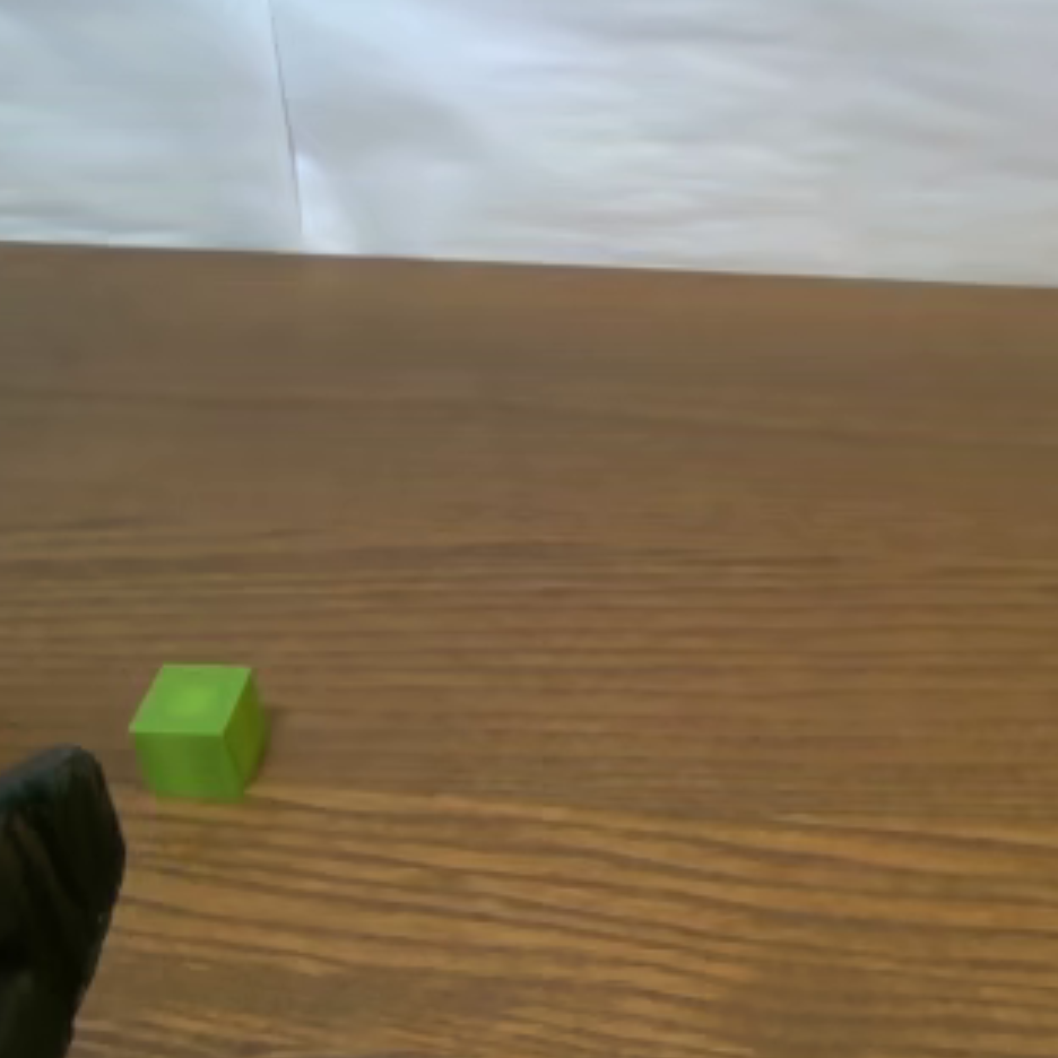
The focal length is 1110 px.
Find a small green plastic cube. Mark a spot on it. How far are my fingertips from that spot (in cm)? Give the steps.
Where the fingertips would meet: pixel (649, 818), depth ≈ 9.9 cm
Small green plastic cube: pixel (201, 720), depth ≈ 30.0 cm
Ahead = object depth − fingertip depth = 30.0 − 9.9 = 20.1 cm
Right of the fingertips ≈ -12.1 cm
Down from the fingertips ≈ 3.6 cm
Distance = √(ahead² + right² + down²) = √(20.1² + (-12.1)² + 3.6²) = 23.7 cm
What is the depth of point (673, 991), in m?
0.265
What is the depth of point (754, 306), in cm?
60.3
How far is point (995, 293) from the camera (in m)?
0.622
